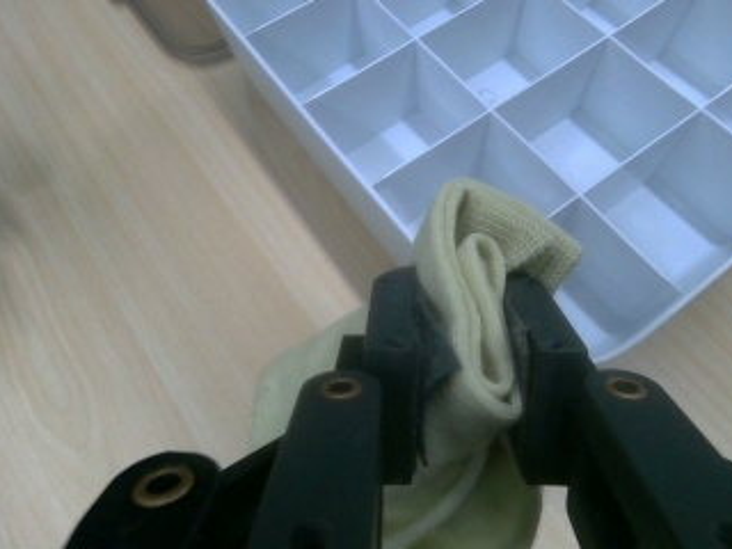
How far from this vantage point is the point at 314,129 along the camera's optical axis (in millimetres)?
218

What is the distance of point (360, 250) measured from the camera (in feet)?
0.925

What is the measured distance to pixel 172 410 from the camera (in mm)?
264

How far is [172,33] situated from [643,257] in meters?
0.342

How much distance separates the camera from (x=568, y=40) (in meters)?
0.271

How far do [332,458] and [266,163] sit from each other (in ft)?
0.910

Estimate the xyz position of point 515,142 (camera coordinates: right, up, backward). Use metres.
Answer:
(0.073, 0.064, -0.238)

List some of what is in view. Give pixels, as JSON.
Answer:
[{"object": "pale yellow sock", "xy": [483, 300]}]

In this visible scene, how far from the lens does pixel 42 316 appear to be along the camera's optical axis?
295 mm

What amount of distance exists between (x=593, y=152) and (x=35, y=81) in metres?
0.377

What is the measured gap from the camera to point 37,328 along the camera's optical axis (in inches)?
11.51

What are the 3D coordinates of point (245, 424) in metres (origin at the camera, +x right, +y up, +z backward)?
(-0.060, -0.075, -0.256)

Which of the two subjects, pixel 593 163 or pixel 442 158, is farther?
pixel 593 163

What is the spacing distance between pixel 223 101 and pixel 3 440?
22.9 cm

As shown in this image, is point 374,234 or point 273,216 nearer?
point 374,234

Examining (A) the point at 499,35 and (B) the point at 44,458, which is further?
(A) the point at 499,35

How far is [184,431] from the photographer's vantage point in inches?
10.21

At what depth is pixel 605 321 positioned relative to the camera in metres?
0.243
